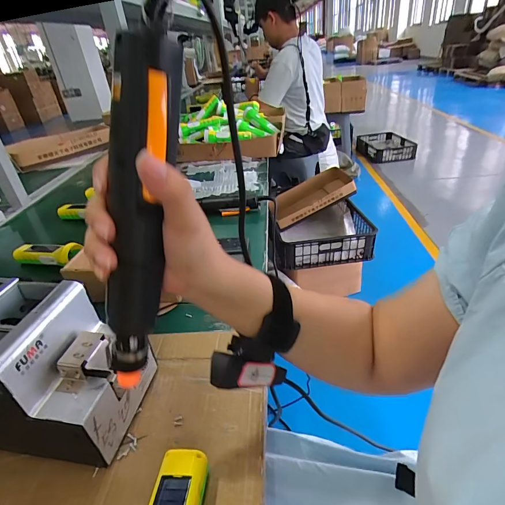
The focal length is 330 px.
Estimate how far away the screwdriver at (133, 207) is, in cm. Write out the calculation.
Edges: (151, 24), (133, 378)
Physical span across the line of sight ≈ 23.3 cm
Span in pixels = √((151 - 133)² + (378 - 24)²) = 354 px
Depth = focal length · physical span / span in pixels = 330 · 23.3 / 354 = 21.7 cm
